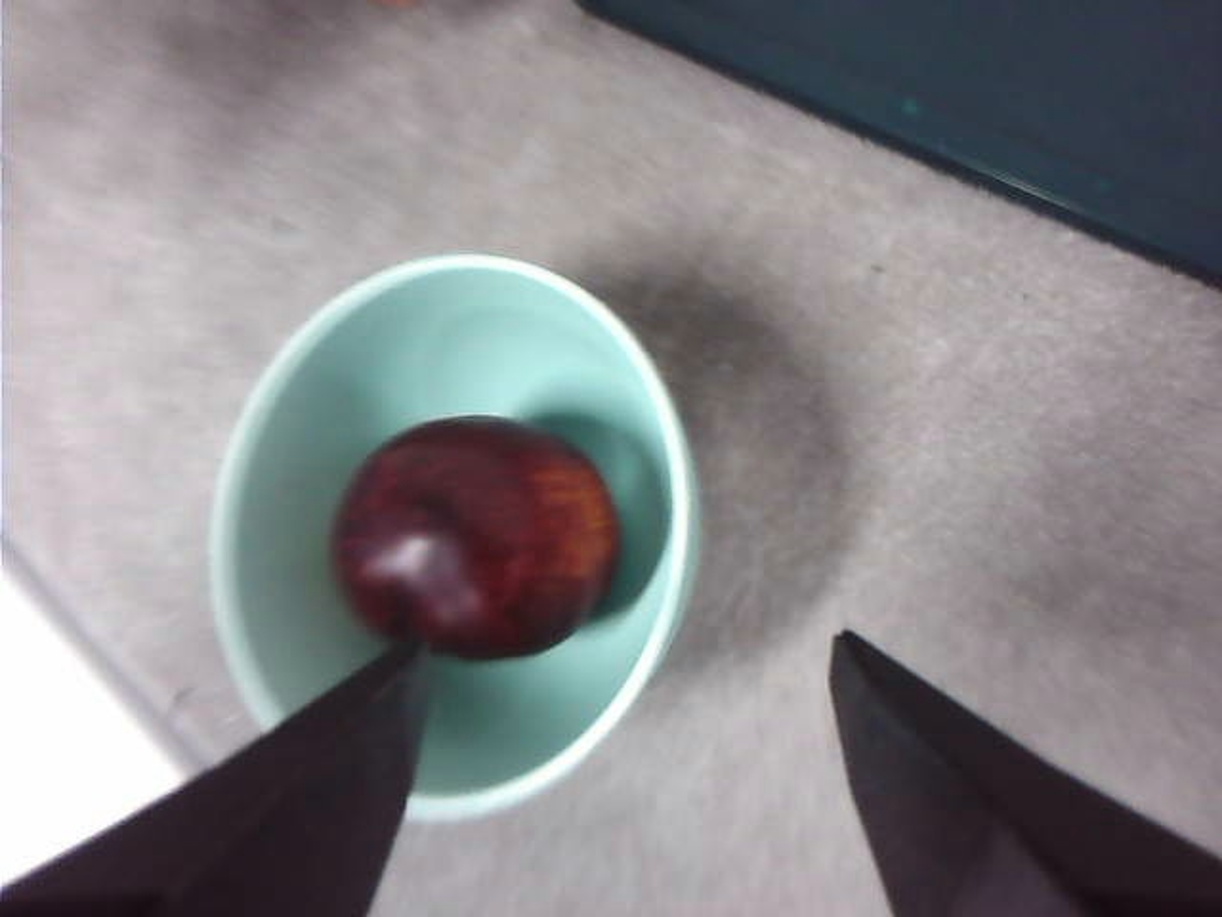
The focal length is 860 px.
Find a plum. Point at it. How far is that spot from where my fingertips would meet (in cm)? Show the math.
Where the fingertips would meet: at (633, 662), depth ~ 12.3 cm
Plum: at (476, 537), depth ~ 18.3 cm
Forward = object depth - fingertip depth = 18.3 - 12.3 = 6.0 cm
Right of the fingertips ~ -3.3 cm
Down from the fingertips ~ -1.2 cm
Straight-line distance = sqrt(forward**2 + right**2 + down**2) = sqrt(6.0**2 + (-3.3)**2 + (-1.2)**2) = 7.0 cm
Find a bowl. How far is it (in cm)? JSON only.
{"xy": [287, 497], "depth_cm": 20.9}
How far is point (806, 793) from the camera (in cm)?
20.4
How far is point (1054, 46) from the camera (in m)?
0.205
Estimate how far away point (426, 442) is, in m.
0.195
